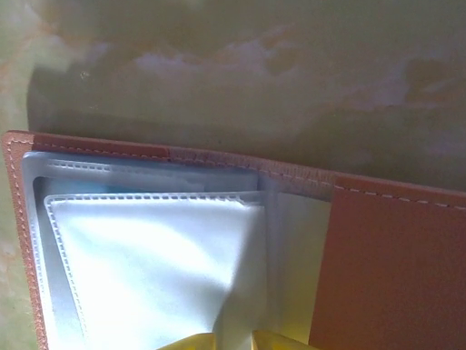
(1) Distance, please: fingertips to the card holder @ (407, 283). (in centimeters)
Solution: 4.6
